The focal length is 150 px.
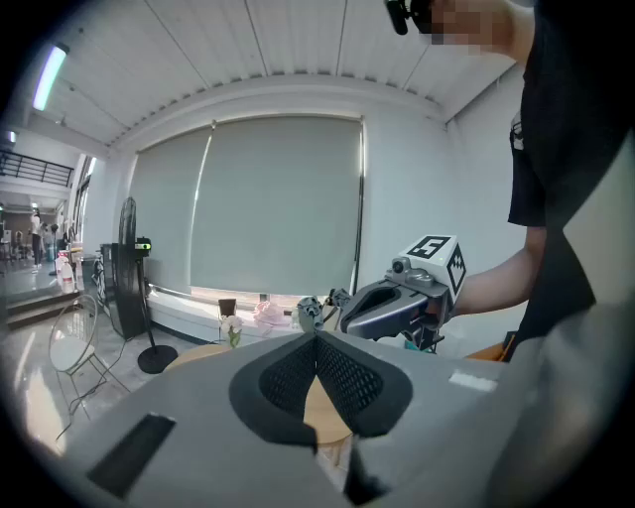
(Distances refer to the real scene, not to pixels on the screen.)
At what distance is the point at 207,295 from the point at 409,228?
7.419ft

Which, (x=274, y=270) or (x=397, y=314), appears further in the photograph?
(x=274, y=270)

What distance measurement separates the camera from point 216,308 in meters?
1.45

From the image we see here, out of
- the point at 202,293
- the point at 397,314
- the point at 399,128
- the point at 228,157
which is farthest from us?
the point at 202,293

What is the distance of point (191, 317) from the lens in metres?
1.24

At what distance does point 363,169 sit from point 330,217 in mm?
641

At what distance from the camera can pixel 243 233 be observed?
1.41 meters

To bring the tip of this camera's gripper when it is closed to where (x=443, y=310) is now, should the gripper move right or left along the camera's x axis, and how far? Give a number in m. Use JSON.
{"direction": "right", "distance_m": 0.144}

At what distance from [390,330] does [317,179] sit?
1509 millimetres

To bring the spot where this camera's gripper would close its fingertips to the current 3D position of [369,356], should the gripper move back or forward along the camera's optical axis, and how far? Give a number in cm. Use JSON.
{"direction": "back", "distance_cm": 4.3}

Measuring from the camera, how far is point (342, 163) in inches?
55.25

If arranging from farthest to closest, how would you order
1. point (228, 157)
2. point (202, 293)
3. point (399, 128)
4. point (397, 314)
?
point (202, 293)
point (228, 157)
point (399, 128)
point (397, 314)

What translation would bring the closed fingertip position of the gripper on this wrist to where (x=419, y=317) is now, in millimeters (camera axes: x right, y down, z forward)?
(124, 28, 55)

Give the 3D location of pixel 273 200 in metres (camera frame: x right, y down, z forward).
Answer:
(-0.431, -0.530, 1.403)

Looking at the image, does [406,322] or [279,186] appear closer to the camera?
[406,322]

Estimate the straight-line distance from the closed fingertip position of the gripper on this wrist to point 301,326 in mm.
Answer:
1326

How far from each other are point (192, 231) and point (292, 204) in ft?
3.81

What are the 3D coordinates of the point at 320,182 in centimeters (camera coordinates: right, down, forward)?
(3.8, -72.3, 140.8)

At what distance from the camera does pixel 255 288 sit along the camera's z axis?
1444mm

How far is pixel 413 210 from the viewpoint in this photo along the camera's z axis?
1.17 metres

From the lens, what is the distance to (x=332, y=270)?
57.76 inches

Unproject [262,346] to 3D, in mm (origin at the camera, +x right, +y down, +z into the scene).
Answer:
(-34, 57, 81)

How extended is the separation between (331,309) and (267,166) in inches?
60.24

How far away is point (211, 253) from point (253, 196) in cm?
74.2

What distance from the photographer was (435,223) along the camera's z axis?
1.18 meters

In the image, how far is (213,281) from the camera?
4.659 ft
